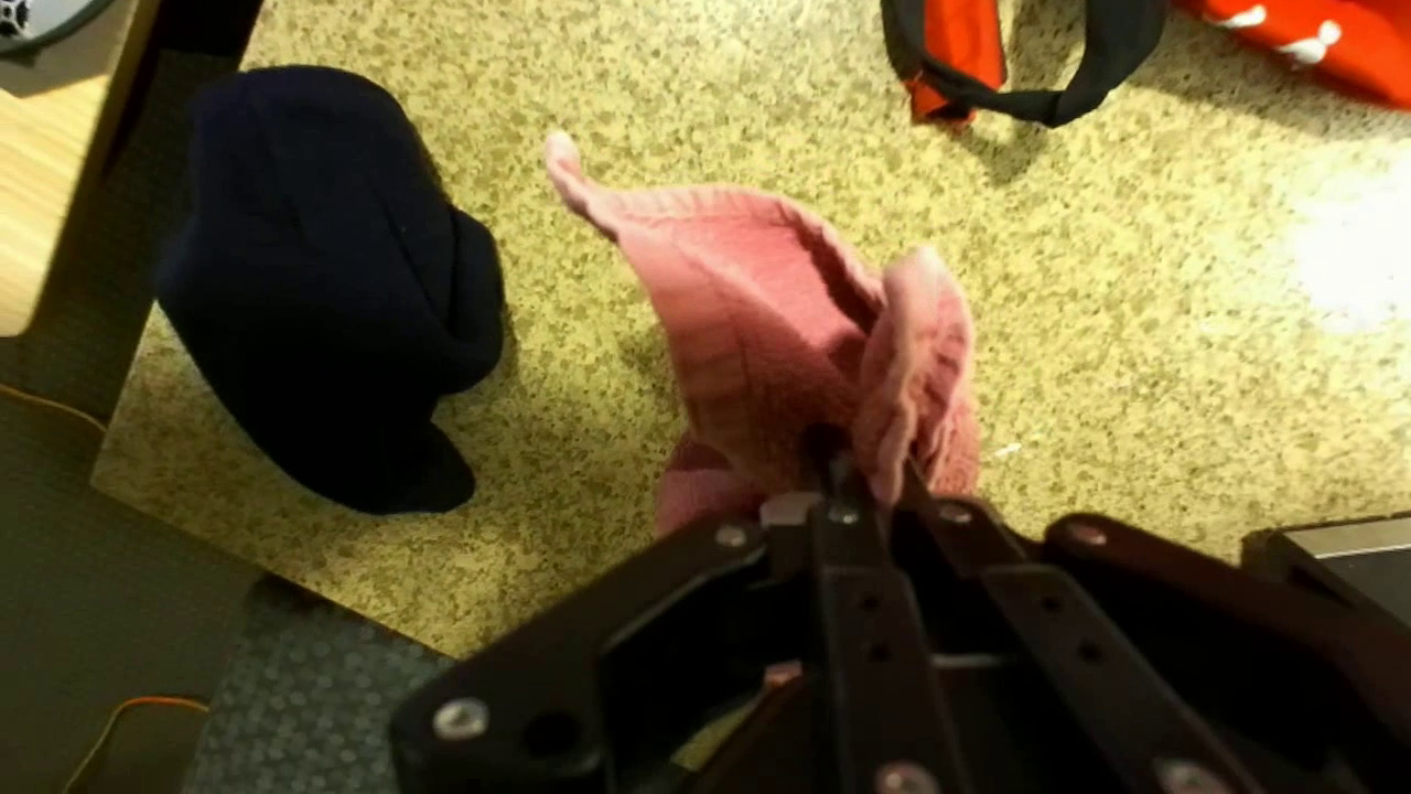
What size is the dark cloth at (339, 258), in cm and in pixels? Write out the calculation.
Physical span ~ 18.8 cm
Edge pixels: (297, 479), (374, 84)
Apparent span = sqrt((374 - 297)**2 + (479 - 84)**2) = 402 px
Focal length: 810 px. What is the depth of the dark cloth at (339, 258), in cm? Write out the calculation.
Distance from the camera = focal length * physical span / apparent span = 810 * 18.8 / 402 = 37.9 cm
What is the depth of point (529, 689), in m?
0.09
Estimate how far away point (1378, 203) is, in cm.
40.7
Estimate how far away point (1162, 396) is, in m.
0.44
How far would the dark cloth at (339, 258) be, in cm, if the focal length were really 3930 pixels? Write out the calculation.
Distance from the camera = focal length * physical span / apparent span = 3930 * 18.8 / 402 = 183.8 cm
